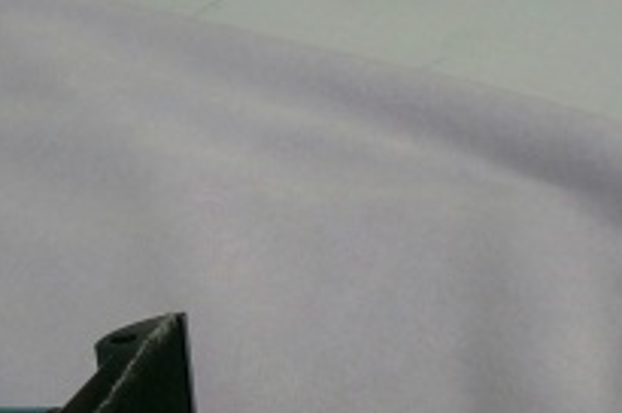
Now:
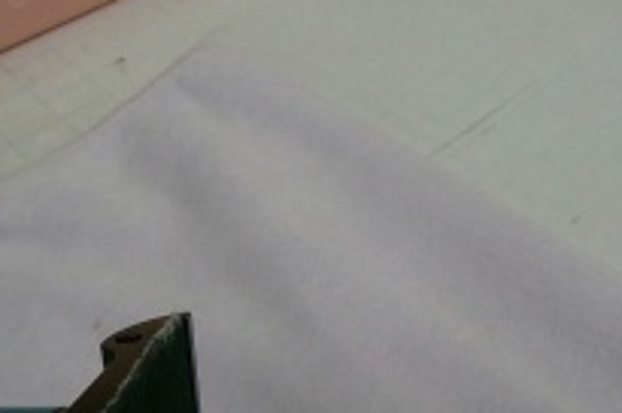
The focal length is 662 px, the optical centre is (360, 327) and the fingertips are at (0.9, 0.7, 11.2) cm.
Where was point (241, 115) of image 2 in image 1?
[15, 10]
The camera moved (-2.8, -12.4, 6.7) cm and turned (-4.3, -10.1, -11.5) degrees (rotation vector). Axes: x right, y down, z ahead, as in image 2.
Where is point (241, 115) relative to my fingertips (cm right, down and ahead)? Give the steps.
Match in image 1: (15, 10)
Lens distortion: small
Without the rotation = (15, 10) rotated by (4.3, 10.1, 11.5) degrees = (212, -81)
Shift in y = -81 − 115 = -196 px
Pixels from centre = -81 − 327 = -408 px
Depth = (focal length × move down − pixels from centre × move ahead) ÷ shift = (662 × (-12.4) − (-408) × 6.7) ÷ (-196) = (-8208.8 − (-2733.6)) ÷ (-196) = -5475.2 ÷ (-196) = 27.9 cm
Right of the camera = (x − centre x) × depth ÷ focal length = (241 − 360) × 27.9 ÷ 662 = -5.0 cm
Down from the camera = (y − centre y) × depth ÷ focal length = (115 − 327) × 27.9 ÷ 662 = -8.9 cm
From the fingertips = (right, down, depth) − fingertips = (-5.0, -8.9, 27.9) − (0.9, 0.7, 11.2) = (-5.9, -9.6, 16.7) cm
Is that point where the fingertips would close? no
